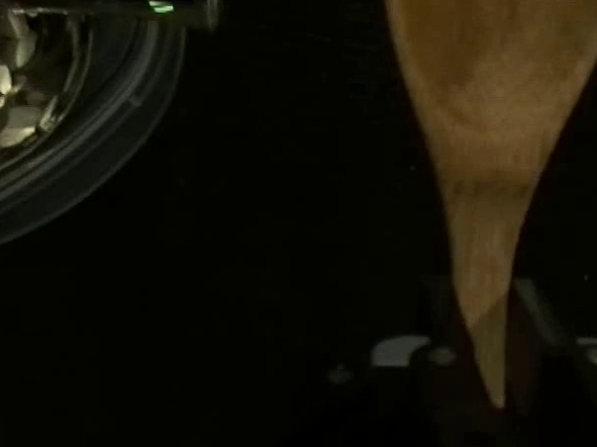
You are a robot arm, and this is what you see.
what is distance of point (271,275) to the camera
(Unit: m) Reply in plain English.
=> The camera sees point (271,275) at a depth of 0.351 meters.
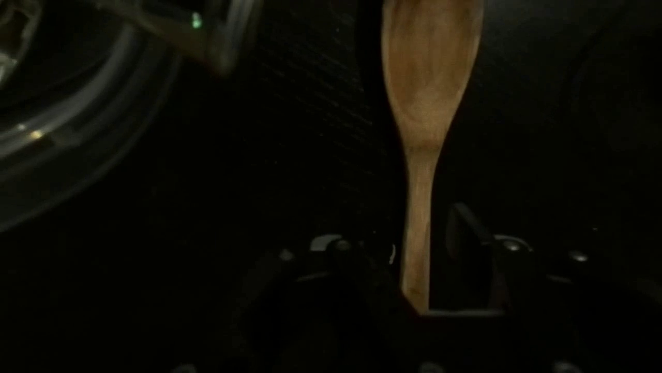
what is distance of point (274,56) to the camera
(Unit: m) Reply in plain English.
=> The camera sees point (274,56) at a depth of 0.163 meters.
